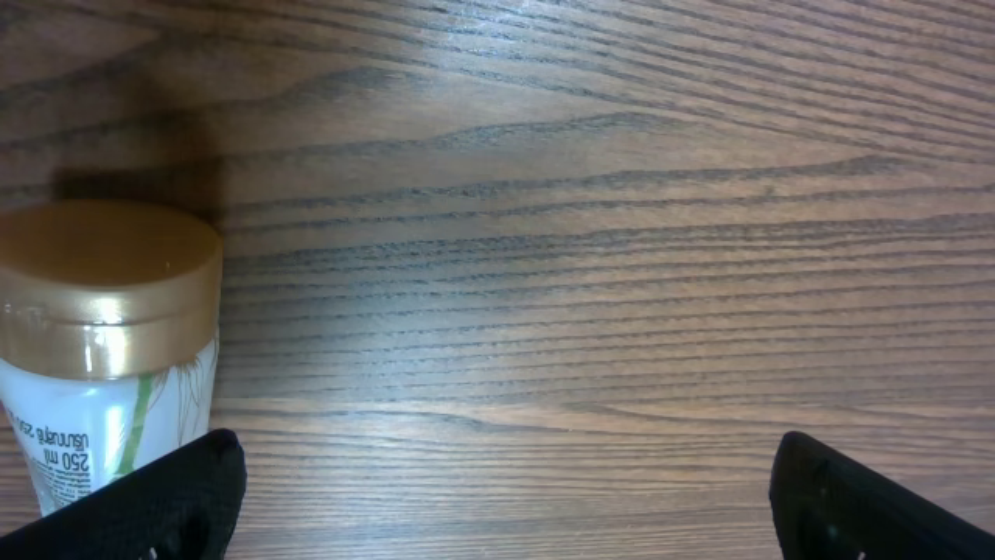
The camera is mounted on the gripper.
**How far must you still advance to be level with the gold cap?**
0.035 meters forward.

**Where is the gold cap vertically relative to where my hand is pointing, in the wrist camera image?**
You need 0.025 meters up.

**How far does the gold cap sit to either side of the jaws?**
For the gold cap: 0.089 meters left.

